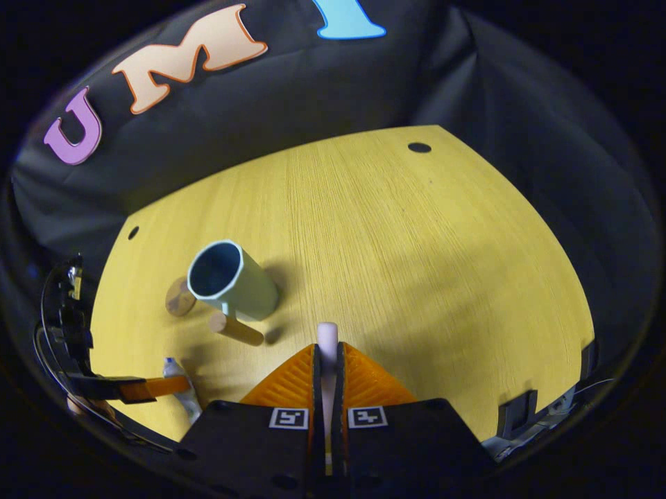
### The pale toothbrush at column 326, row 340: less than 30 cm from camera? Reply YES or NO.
YES

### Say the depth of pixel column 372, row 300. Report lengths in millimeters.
251 mm

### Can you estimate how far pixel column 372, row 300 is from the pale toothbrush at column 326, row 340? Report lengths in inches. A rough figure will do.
5 in

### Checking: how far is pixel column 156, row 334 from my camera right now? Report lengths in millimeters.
270 mm

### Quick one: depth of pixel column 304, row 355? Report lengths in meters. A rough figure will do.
0.12 m

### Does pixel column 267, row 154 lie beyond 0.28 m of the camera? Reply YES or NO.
YES

